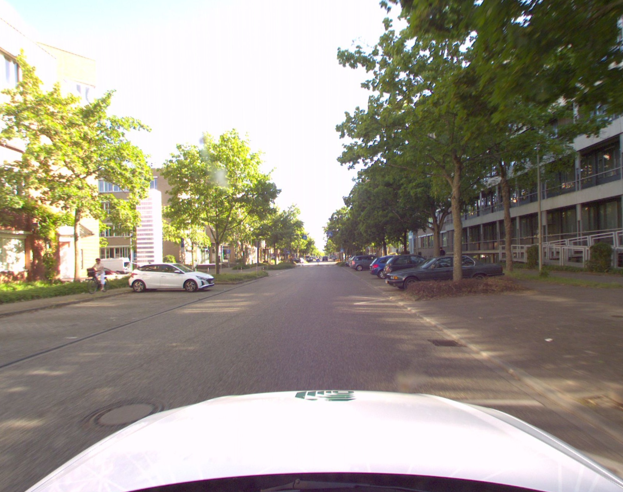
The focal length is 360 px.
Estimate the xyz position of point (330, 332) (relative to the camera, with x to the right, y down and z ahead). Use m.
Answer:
(0.38, 1.74, 7.23)

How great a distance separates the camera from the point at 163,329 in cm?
823

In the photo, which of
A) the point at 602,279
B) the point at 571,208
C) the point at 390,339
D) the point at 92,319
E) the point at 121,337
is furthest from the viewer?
the point at 571,208

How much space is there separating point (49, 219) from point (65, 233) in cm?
769

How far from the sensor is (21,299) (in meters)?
15.0

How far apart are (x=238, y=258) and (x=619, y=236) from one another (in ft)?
197

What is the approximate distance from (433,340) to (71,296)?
17.0 meters

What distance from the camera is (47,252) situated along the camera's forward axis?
2191 centimetres

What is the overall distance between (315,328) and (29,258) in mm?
22057

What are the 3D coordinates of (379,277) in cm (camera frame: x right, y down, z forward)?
(450, 203, 2334)

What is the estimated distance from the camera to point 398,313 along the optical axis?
375 inches

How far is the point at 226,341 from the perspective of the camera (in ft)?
22.0

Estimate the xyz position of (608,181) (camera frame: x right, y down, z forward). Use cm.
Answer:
(1945, -415, 2316)

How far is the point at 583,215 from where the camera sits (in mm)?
23840

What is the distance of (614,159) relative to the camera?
24.1 metres

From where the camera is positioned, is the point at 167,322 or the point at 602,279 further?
the point at 602,279

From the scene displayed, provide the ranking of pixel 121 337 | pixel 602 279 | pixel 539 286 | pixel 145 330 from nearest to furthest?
pixel 121 337, pixel 145 330, pixel 539 286, pixel 602 279

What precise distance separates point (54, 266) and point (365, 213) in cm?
2149

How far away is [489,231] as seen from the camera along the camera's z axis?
4305 cm

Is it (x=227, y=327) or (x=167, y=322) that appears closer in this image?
(x=227, y=327)

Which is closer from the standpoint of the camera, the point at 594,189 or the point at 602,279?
the point at 602,279

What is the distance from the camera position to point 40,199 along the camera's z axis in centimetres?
1945

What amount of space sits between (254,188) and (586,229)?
23.6 m
